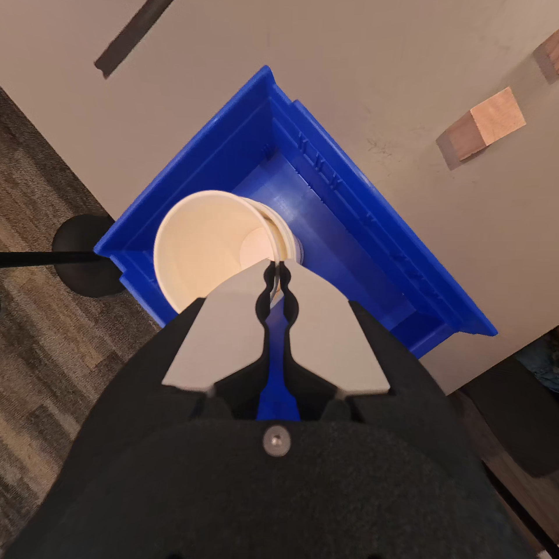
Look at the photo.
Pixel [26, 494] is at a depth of 136 cm.
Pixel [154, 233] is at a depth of 25 cm.
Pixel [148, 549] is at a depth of 4 cm.
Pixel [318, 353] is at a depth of 7 cm.
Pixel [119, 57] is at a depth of 29 cm.
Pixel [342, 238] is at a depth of 29 cm.
